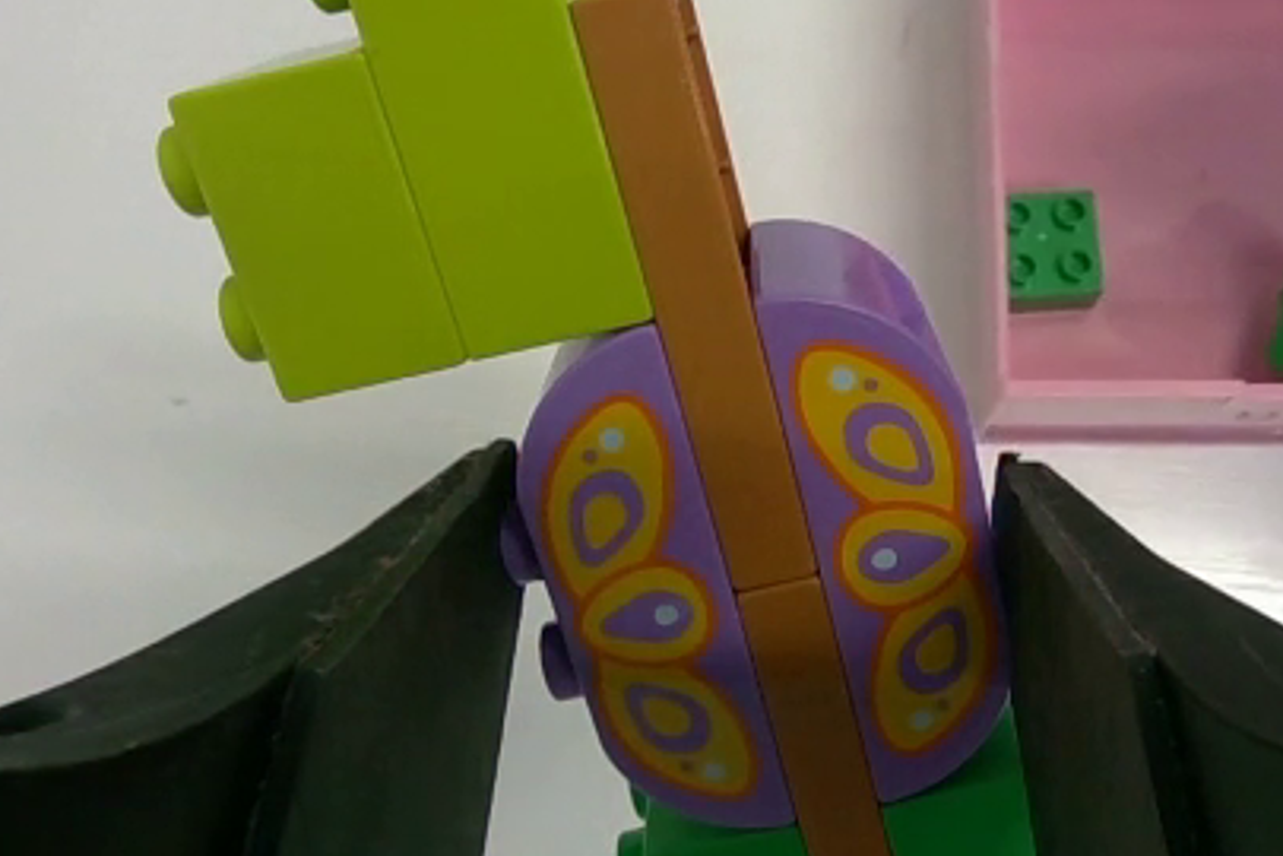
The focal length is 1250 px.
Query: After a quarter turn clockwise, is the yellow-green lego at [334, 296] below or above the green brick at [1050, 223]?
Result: above
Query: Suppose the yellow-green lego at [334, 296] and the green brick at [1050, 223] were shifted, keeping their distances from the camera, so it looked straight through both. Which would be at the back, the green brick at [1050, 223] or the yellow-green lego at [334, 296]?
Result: the green brick
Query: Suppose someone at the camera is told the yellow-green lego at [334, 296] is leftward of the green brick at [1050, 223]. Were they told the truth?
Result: yes
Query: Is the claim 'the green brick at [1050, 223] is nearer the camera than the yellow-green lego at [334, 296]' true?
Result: no
